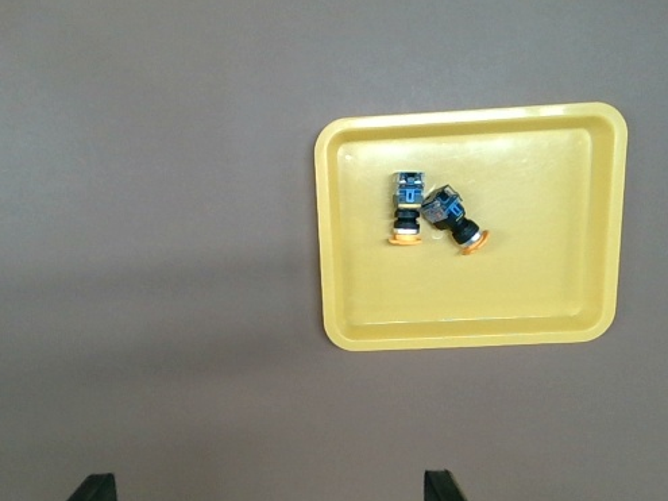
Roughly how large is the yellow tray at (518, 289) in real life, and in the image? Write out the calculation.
Actual span: about 33.6 cm
Edges: (319, 235), (622, 220)
Apparent span = sqrt((622 - 319)^2 + (235 - 220)^2) = 303 px
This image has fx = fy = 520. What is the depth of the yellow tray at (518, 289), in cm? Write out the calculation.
Depth = focal length * actual span / apparent span = 520 * 33.6 / 303 = 57.7 cm
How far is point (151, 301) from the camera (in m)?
0.647
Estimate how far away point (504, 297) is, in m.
0.620
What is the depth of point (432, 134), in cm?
58.1
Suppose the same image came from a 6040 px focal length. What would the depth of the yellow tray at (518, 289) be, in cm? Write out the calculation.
Depth = focal length * actual span / apparent span = 6040 * 33.6 / 303 = 669.8 cm
